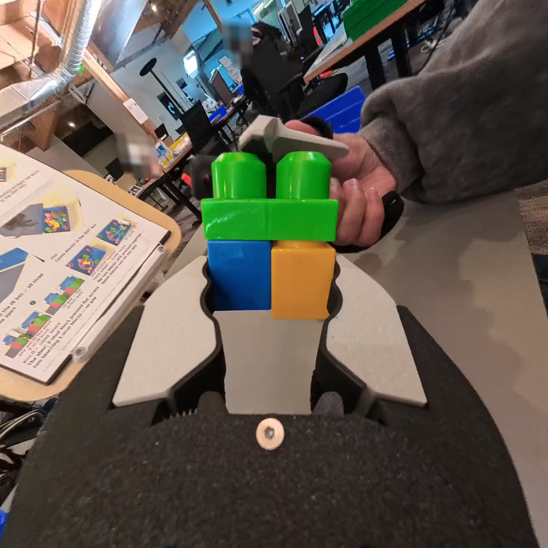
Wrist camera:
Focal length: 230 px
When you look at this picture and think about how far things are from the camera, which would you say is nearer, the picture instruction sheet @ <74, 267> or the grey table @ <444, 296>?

The grey table.

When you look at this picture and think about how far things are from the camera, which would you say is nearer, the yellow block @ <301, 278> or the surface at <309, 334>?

The yellow block @ <301, 278>.

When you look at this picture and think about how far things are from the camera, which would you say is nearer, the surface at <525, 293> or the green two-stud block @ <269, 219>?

The green two-stud block @ <269, 219>.

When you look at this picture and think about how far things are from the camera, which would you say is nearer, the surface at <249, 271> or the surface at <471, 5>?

The surface at <249, 271>.

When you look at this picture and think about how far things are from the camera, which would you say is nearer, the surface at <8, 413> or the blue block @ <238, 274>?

The blue block @ <238, 274>.

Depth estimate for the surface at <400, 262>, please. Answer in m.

0.276 metres.

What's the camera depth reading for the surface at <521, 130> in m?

0.202 metres.

